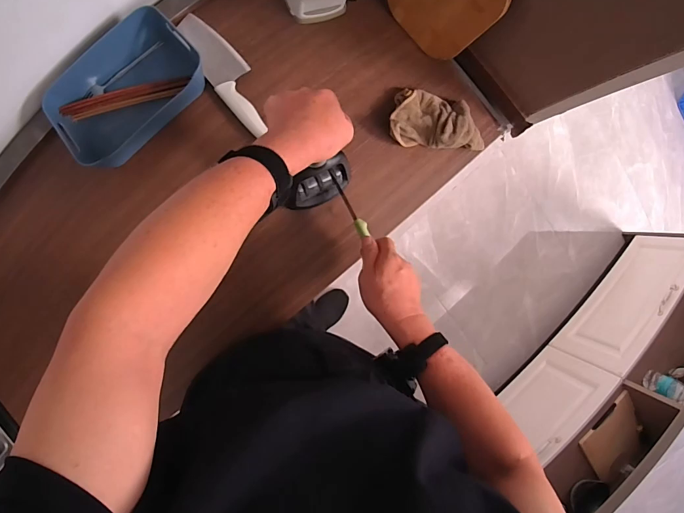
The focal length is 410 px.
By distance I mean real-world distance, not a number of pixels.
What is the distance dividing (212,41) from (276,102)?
0.956ft

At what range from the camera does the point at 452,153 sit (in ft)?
2.180

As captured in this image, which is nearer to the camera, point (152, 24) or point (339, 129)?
point (339, 129)

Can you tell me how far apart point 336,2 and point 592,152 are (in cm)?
150.9

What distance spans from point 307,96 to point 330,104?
0.028 metres

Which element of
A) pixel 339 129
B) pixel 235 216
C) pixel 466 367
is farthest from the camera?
pixel 466 367

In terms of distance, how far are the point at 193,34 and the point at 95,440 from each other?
0.649m

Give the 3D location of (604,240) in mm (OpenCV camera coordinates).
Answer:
(1234, -75, 1601)

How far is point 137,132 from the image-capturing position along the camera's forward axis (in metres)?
0.523

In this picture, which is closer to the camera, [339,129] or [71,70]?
[339,129]

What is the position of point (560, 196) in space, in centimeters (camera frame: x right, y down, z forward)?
(95.0, -25.8, 155.5)

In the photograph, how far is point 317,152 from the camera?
39.6cm

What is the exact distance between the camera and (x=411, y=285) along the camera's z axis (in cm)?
52.2

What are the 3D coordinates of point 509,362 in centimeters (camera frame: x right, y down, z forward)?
(70.6, 43.9, 154.3)

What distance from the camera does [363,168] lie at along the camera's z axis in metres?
0.642

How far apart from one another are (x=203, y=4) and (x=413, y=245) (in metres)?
1.070

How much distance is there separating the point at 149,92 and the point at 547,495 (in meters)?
0.765

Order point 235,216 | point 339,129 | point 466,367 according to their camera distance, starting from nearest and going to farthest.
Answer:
1. point 235,216
2. point 339,129
3. point 466,367

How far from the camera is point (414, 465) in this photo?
0.885ft

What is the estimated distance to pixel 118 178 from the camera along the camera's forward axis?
22.76 inches

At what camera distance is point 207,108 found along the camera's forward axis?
60.1 centimetres

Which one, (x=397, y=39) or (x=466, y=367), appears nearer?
(x=466, y=367)

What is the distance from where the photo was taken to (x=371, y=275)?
0.525 metres
